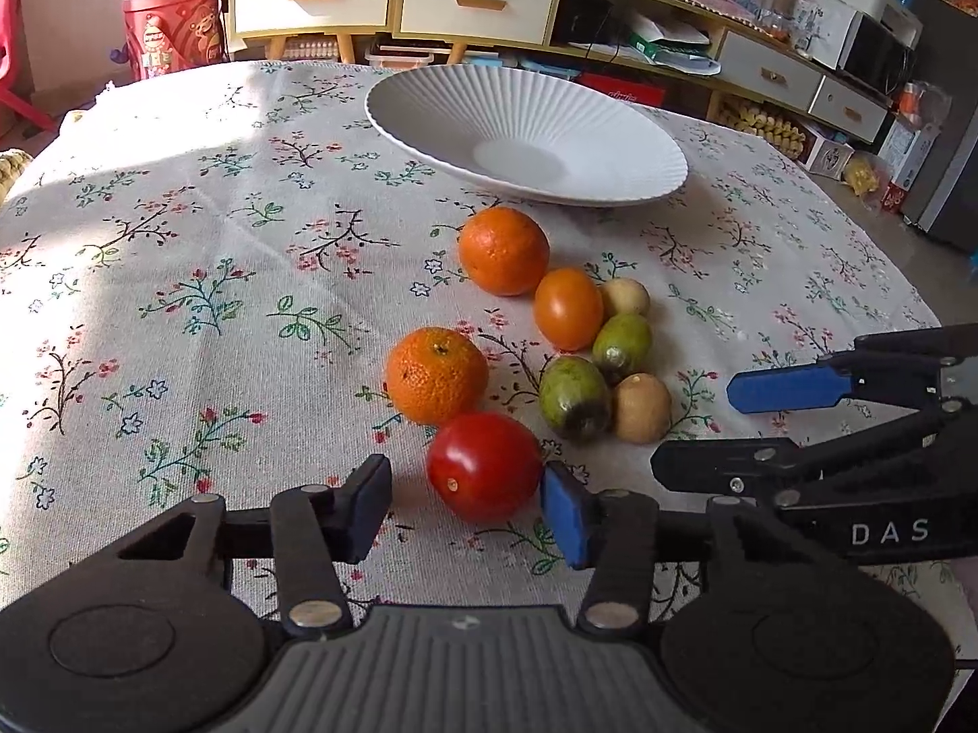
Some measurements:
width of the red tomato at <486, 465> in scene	3.3 centimetres
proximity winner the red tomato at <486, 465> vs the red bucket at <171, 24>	the red tomato
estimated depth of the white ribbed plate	34.3 centimetres
